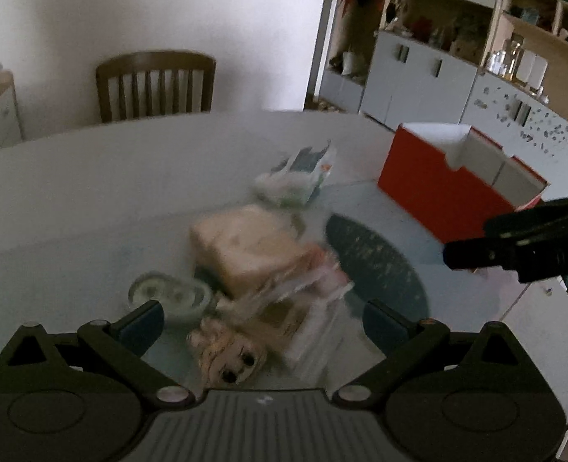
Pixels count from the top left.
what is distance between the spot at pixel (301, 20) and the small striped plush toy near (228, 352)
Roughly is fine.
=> roughly 138 centimeters
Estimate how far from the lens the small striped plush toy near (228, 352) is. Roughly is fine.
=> roughly 20 centimeters
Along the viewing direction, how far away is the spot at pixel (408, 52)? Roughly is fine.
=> roughly 202 centimeters
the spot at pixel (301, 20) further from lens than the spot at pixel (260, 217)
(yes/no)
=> yes
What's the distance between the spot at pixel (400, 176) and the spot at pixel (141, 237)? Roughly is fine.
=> roughly 36 centimeters
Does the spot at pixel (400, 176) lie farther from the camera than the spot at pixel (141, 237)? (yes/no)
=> yes
